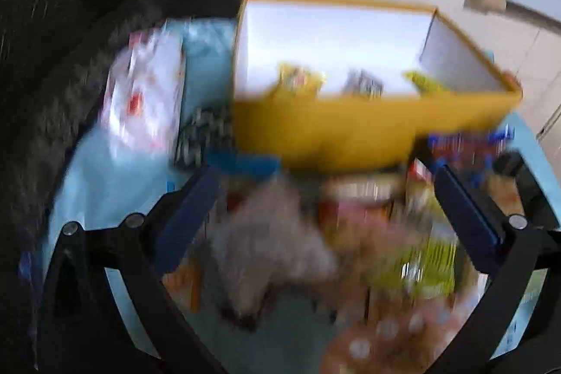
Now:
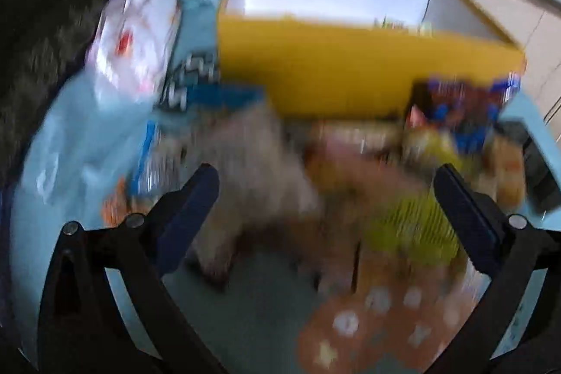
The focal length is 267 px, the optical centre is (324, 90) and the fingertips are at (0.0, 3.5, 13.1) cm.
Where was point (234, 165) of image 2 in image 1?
[261, 238]
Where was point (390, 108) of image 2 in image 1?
[394, 159]
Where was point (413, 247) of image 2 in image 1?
[415, 285]
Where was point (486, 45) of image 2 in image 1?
[483, 96]
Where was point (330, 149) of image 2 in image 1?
[341, 211]
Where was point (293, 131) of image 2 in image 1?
[306, 191]
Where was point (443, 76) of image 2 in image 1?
[442, 129]
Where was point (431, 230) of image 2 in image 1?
[431, 269]
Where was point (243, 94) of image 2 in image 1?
[259, 166]
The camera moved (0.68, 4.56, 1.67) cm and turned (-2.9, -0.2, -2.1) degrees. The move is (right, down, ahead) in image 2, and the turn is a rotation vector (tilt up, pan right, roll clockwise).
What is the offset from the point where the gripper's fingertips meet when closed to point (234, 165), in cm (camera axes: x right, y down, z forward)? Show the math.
Match in image 1: (261, 238)
Lens distortion: too large to triangulate
Estimated depth ≈ 13.7 cm
Right of the camera ≈ -4.9 cm
Down from the camera ≈ 4.1 cm
From the fingertips = (right, down, depth) - fingertips = (-4.9, 4.1, 13.7) - (0.0, 3.5, 13.1) = (-4.9, 0.6, 0.6) cm
Between the fingers? maybe
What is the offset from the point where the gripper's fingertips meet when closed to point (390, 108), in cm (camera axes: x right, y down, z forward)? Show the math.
Match in image 1: (394, 159)
Lens distortion: too large to triangulate
Estimated depth ≈ 27.0 cm
Right of the camera ≈ 6.9 cm
Down from the camera ≈ 1.9 cm
From the fingertips = (right, down, depth) - fingertips = (6.9, 1.9, 27.0) - (0.0, 3.5, 13.1) = (6.9, -1.6, 13.9) cm
Between the fingers? no
